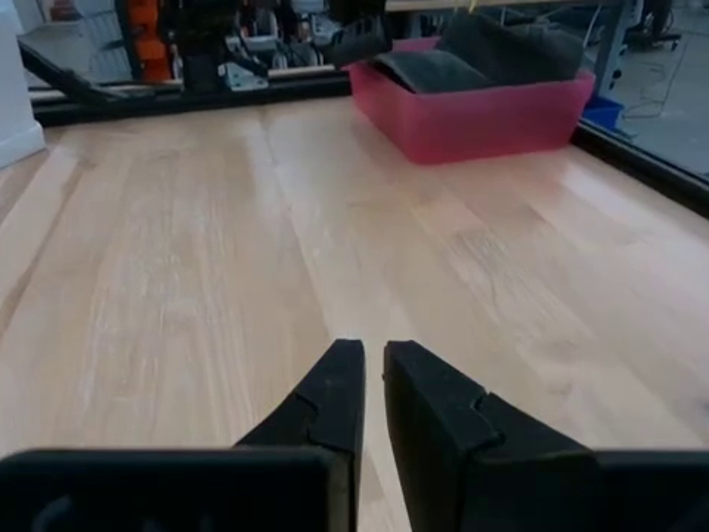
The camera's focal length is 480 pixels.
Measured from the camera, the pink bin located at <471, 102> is 443 mm away.
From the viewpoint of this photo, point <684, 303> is 297 mm away.
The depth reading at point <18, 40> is 485 mm.
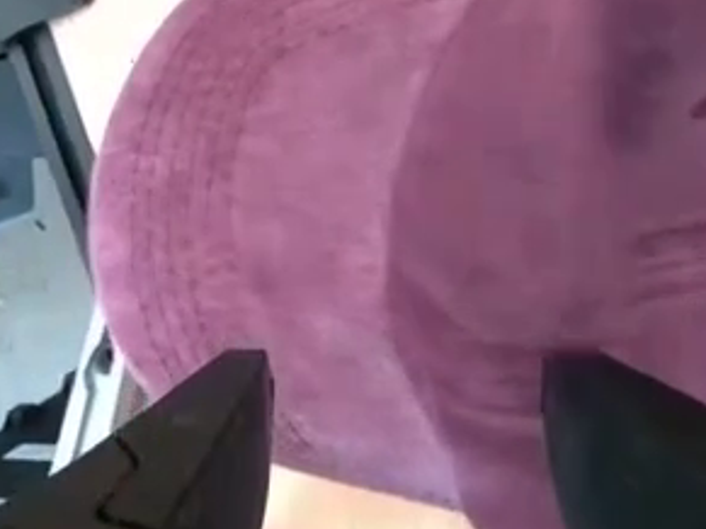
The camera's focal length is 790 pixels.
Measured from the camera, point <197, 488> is 69 mm away.
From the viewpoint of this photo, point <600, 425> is 89 mm away.
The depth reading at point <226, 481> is 79 mm.
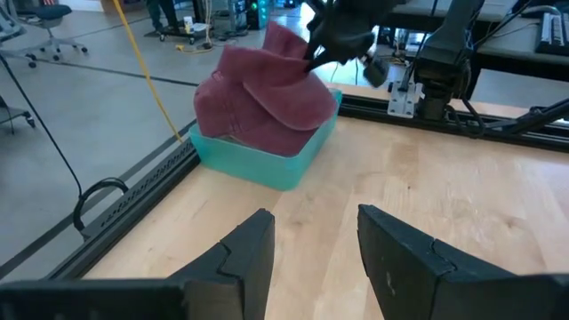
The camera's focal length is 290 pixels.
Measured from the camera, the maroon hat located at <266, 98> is 421 mm away.
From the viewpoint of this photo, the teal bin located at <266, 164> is 411 mm away.
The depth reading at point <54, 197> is 1680 mm.
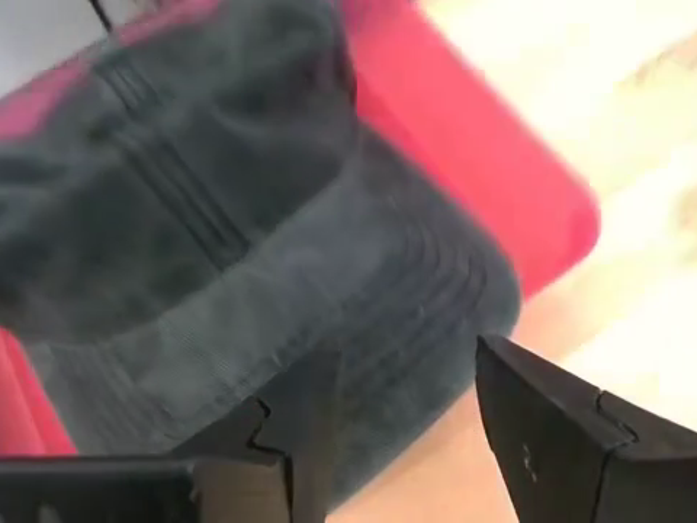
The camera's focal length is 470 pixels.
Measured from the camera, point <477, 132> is 246 mm away.
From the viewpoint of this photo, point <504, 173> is 237 mm away.
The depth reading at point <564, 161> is 235 mm.
